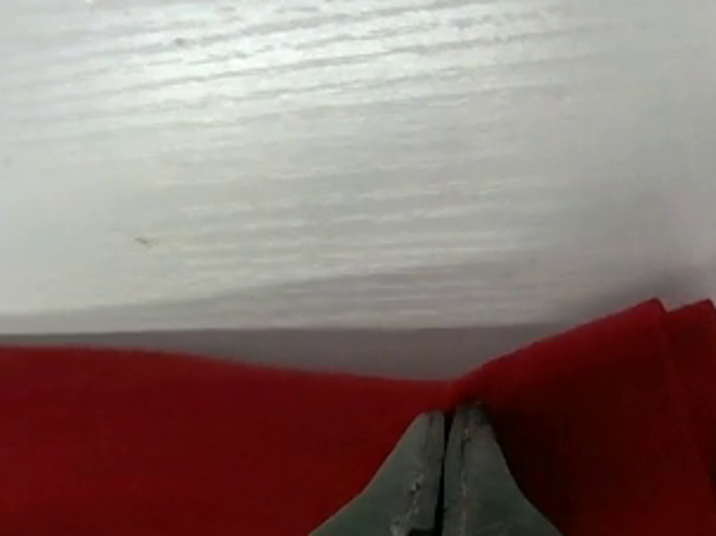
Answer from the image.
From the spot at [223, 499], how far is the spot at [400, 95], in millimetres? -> 86 mm
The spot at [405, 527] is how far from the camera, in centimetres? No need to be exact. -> 9 cm
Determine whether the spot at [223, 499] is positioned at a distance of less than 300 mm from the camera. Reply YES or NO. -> YES
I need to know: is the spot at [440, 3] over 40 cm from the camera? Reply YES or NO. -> NO
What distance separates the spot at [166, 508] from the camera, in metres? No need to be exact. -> 0.19 m
